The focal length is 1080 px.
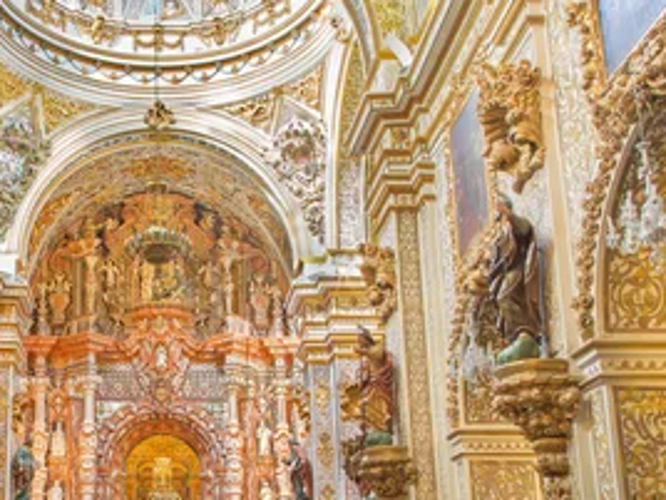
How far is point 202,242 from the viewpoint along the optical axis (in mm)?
30142

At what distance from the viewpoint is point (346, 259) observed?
22849 mm

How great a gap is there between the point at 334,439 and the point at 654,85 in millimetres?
14754

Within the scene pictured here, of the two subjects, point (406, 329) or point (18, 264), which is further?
point (18, 264)

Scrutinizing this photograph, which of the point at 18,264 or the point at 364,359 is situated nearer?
the point at 364,359

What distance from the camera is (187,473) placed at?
29562 millimetres

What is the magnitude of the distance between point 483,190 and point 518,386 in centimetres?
292

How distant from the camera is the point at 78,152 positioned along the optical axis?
2403cm

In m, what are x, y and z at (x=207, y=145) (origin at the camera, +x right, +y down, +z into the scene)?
(-2.90, -2.41, 25.01)

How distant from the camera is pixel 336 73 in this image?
23338 millimetres

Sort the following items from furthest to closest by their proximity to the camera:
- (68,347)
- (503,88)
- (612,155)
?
(68,347)
(503,88)
(612,155)

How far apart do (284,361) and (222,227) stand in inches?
163

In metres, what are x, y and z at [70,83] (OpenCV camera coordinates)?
(-5.86, -3.75, 23.94)

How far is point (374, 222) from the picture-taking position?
50.7 feet

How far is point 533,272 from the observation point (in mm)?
9224

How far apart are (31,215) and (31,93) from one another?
2.67 metres

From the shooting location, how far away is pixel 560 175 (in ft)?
30.2

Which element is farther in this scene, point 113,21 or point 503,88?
point 113,21

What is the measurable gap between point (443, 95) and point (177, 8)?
14.4m

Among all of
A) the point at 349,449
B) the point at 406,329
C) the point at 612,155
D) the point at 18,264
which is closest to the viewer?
the point at 612,155

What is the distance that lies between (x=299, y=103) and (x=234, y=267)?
23.5 ft

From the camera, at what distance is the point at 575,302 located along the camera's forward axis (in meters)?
8.63

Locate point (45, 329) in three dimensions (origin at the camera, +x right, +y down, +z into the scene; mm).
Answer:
(-7868, 2157, 28901)
